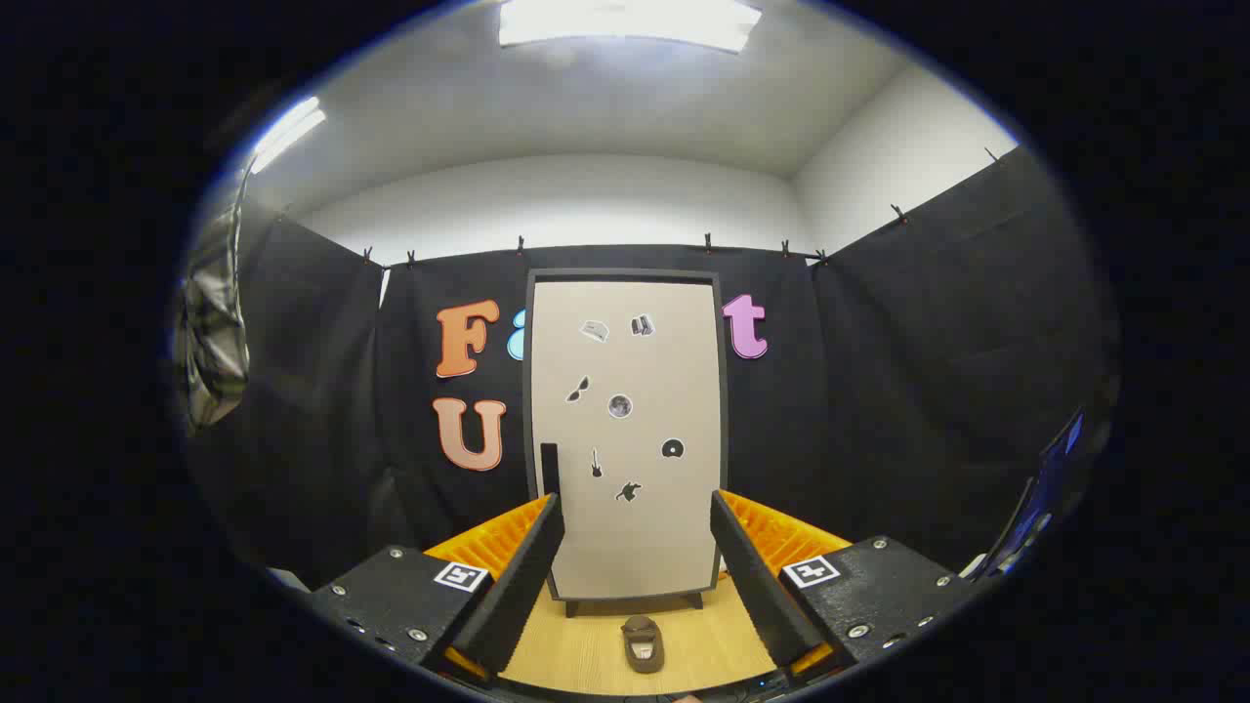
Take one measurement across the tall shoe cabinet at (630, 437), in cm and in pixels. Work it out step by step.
Actual size ≈ 34.6 cm
Opposite edges: (533, 440), (726, 436)
Apparent size = √((726 - 533)² + (440 - 436)²) = 193 px
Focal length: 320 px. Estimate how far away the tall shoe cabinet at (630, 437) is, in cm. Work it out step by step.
Distance = focal length × actual size / apparent size = 320 × 34.6 / 193 = 57.4 cm
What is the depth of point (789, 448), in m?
1.104
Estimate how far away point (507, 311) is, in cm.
108.4
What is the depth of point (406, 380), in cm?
101.0
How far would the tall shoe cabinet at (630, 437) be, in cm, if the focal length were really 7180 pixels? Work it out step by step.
Distance = focal length × actual size / apparent size = 7180 × 34.6 / 193 = 1287.2 cm
